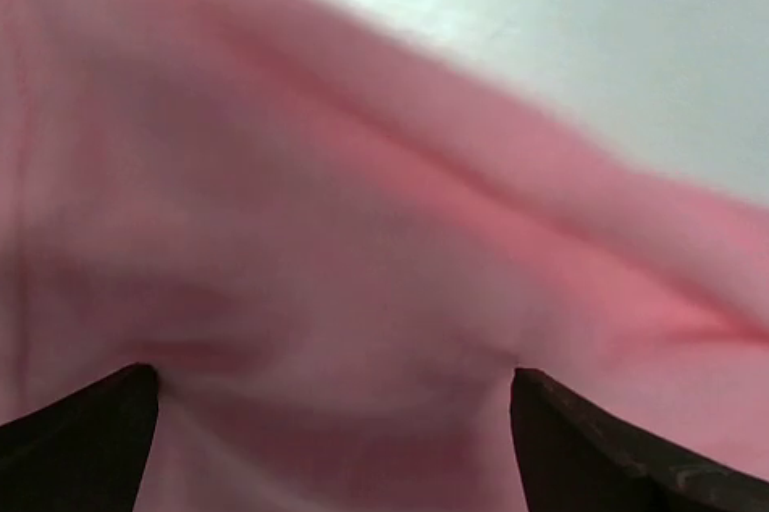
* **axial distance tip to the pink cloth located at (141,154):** 0.027 metres
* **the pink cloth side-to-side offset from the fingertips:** left 0.039 metres
